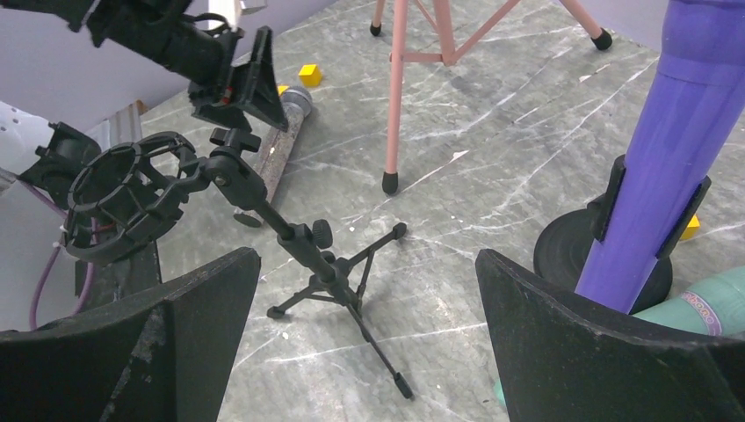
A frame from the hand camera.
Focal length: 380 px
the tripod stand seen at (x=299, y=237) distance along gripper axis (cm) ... 7.2
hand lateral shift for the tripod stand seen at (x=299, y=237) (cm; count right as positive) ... -5.0
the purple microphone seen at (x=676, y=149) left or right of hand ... right
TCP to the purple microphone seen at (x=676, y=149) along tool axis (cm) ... 4.6
